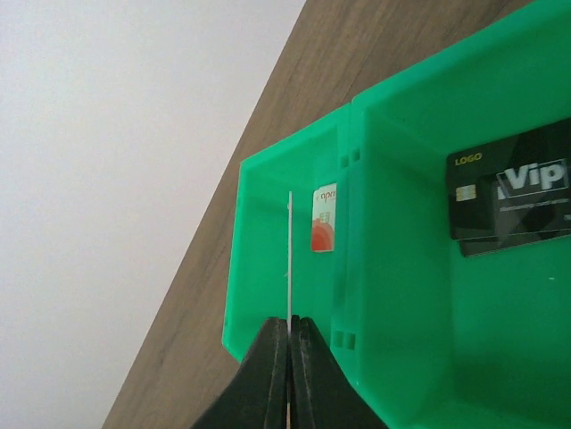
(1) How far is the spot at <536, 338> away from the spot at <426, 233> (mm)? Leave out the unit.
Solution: 69
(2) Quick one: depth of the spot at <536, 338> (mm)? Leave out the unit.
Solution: 162
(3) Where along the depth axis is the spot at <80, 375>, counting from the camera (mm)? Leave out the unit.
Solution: 638
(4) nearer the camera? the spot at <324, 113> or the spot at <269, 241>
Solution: spot at <269, 241>
